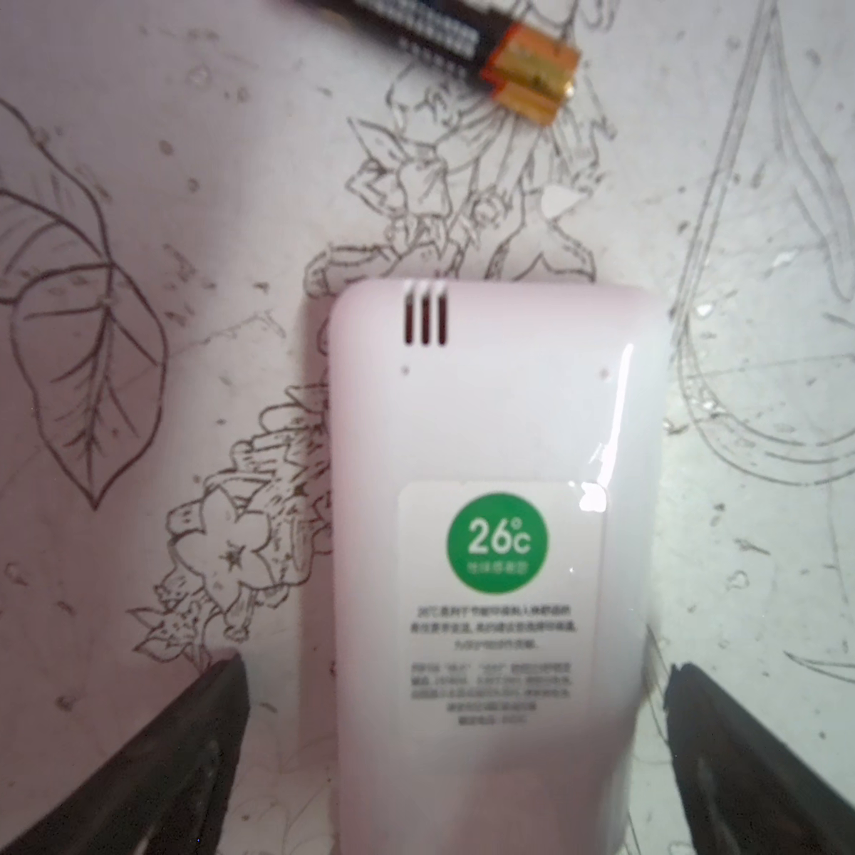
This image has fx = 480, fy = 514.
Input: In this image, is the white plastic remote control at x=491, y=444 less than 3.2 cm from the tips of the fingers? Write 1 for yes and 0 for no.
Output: 0
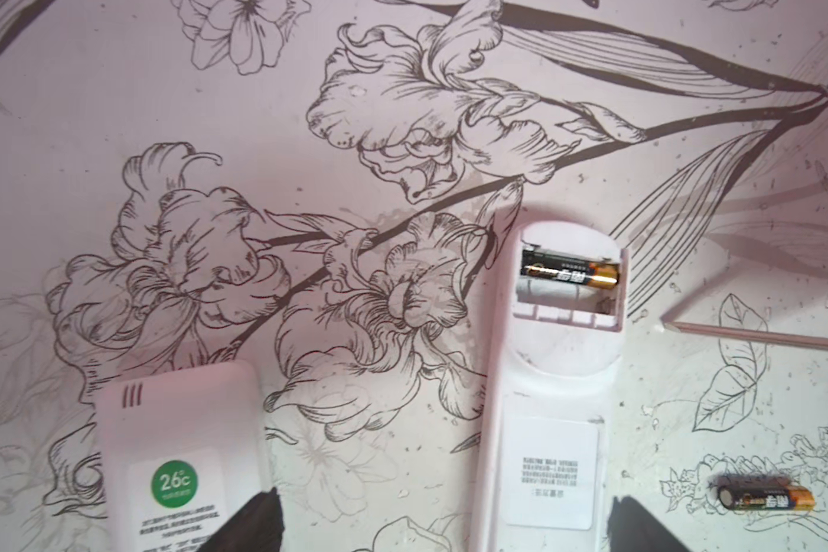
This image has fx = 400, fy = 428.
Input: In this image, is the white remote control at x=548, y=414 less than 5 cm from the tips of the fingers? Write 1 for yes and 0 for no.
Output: 0
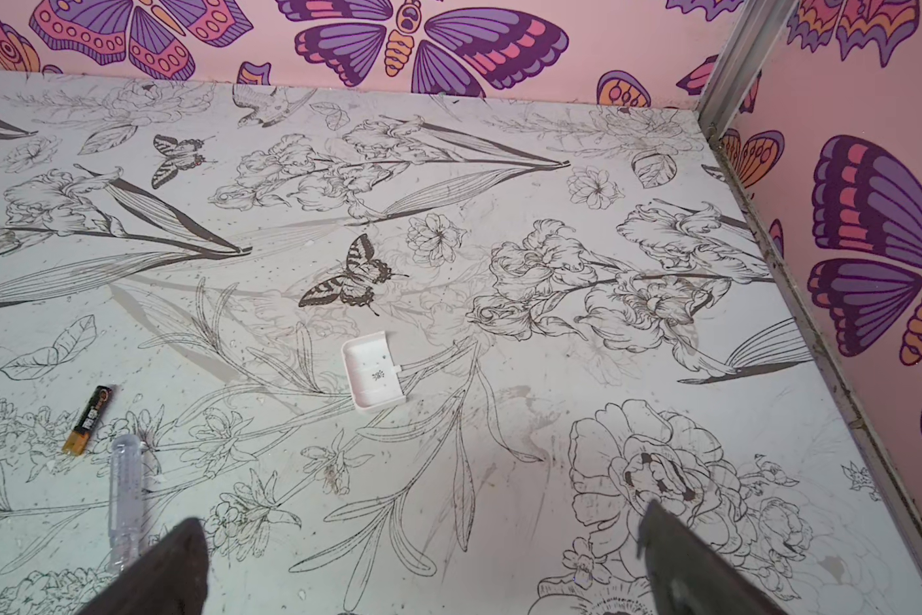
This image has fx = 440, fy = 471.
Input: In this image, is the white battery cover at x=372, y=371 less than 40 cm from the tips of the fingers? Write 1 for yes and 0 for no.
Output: 1
